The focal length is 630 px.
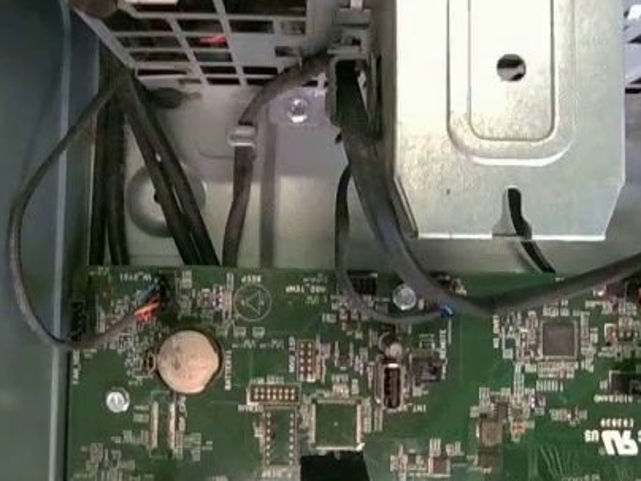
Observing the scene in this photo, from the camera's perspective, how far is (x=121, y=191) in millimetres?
223

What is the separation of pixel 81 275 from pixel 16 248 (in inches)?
1.63

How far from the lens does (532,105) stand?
0.131 meters

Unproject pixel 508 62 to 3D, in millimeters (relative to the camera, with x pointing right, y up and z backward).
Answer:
(40, 38, -133)

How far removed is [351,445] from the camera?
0.209 metres

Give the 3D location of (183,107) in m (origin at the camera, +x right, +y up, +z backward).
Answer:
(-0.050, 0.049, -0.227)

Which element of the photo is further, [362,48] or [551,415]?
[551,415]

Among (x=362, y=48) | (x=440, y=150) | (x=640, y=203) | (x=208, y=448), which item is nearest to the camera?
(x=440, y=150)

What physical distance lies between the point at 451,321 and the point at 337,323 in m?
0.038

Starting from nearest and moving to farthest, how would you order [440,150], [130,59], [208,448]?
1. [440,150]
2. [130,59]
3. [208,448]

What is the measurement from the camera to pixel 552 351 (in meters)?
0.213

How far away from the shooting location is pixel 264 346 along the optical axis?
0.685ft

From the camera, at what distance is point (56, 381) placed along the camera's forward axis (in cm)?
19.9

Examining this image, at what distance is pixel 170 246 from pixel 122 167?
3.3cm

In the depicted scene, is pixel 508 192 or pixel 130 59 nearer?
pixel 508 192

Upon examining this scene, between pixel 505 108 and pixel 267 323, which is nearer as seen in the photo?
pixel 505 108

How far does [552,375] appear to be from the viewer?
0.698 ft

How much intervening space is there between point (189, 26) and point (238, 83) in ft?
0.177

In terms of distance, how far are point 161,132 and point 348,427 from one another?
0.118 m

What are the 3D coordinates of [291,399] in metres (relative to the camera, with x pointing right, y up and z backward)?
(-0.010, -0.052, -0.209)

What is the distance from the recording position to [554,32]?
0.430ft

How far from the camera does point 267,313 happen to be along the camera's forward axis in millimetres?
209
